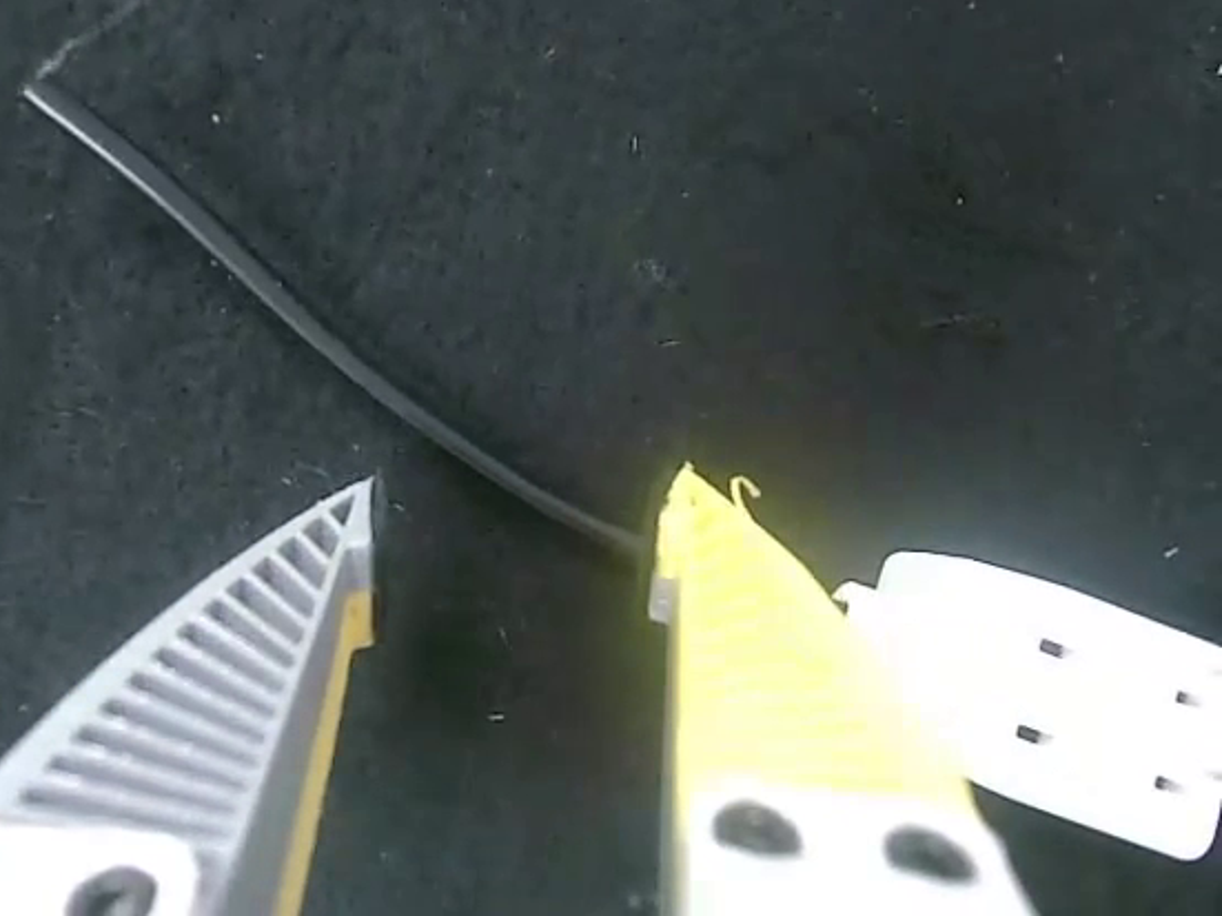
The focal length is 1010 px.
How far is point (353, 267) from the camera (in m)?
0.146
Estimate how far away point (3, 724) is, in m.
0.135
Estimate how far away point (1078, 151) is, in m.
0.162
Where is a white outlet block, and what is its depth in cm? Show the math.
Location: (1045, 708)
Edge pixels: (997, 793), (1070, 588)
Span in pixels = √((1070 - 997)² + (793 - 588)²) = 218 px
True span ≈ 2.9 cm
Depth = focal length · true span / span in pixels = 1010 · 2.9 / 218 = 13.4 cm
